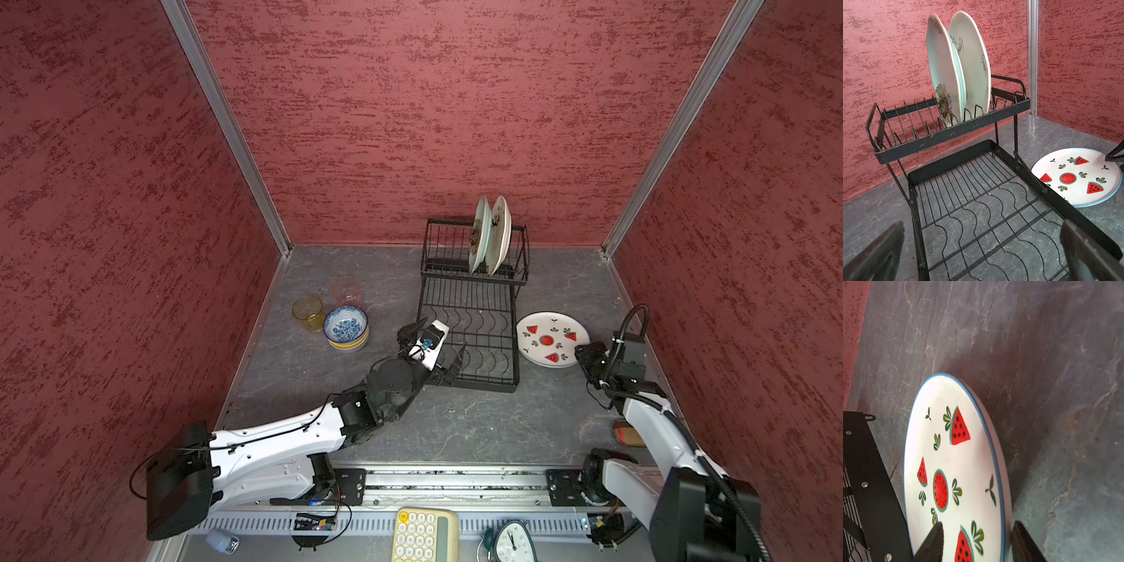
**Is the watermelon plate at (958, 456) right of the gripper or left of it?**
For the watermelon plate at (958, 456), it's left.

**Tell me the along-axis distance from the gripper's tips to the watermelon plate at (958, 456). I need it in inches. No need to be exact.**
About 3 in, forward only.

